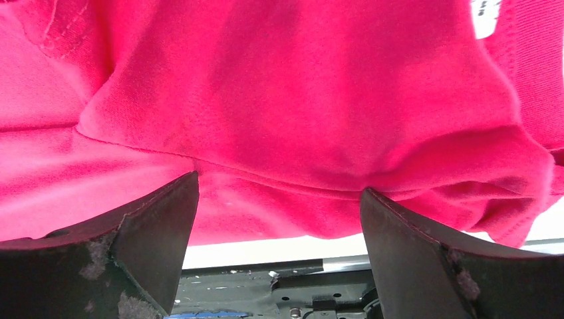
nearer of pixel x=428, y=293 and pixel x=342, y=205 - pixel x=428, y=293
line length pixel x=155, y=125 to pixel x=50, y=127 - 5.8 cm
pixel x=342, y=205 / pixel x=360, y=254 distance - 6.3 cm
